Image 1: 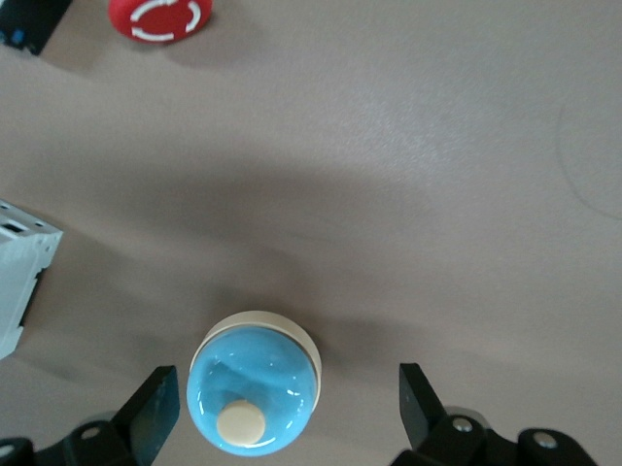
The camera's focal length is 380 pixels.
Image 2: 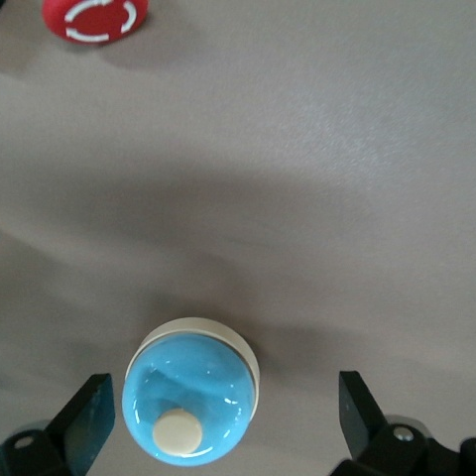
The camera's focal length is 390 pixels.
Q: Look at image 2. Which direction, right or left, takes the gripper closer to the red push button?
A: left
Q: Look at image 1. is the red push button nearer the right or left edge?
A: left
